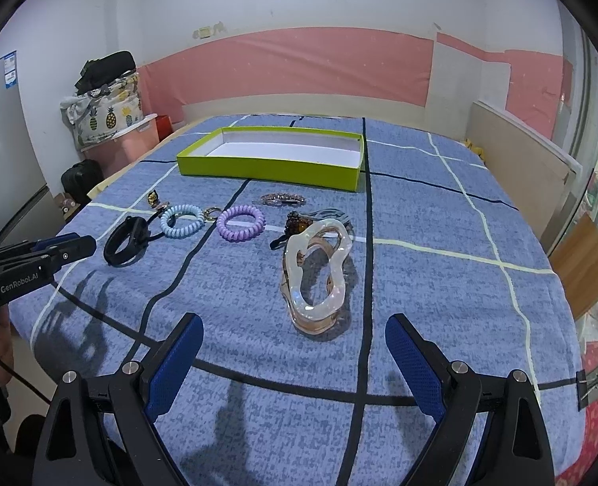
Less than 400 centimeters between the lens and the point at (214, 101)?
yes
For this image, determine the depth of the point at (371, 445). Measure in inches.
3.9
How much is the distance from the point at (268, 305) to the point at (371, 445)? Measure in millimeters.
126
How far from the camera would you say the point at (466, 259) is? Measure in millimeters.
215
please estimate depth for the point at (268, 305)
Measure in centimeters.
18.2
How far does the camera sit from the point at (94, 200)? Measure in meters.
0.317
